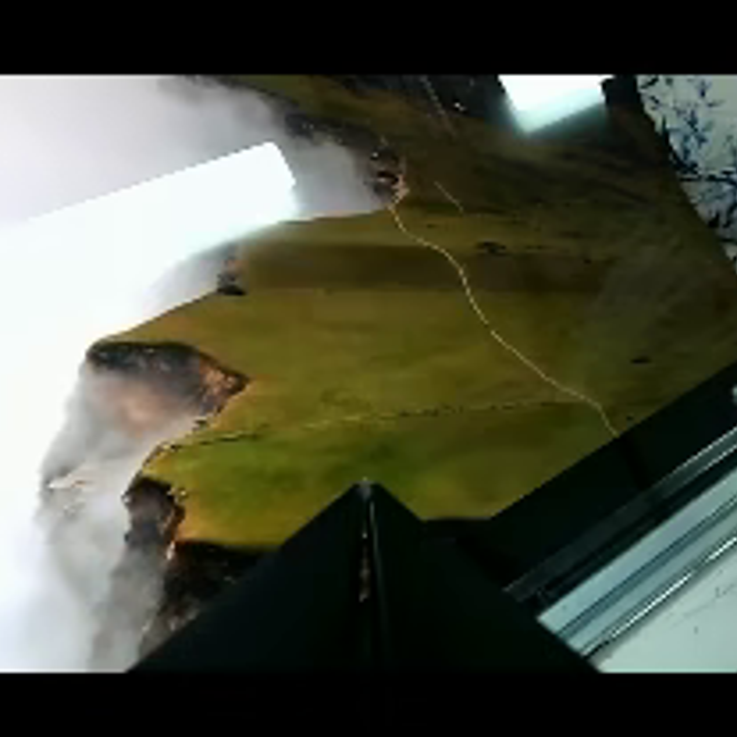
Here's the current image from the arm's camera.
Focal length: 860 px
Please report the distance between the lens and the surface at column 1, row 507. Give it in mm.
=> 422 millimeters
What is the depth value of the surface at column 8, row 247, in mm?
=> 451 millimeters
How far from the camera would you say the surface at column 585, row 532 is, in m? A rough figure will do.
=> 0.54 meters
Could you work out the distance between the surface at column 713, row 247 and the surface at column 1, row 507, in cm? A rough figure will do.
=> 55 centimeters
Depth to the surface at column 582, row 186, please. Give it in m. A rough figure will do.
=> 0.66 meters
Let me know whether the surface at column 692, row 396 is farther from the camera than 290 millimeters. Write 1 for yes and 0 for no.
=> 1
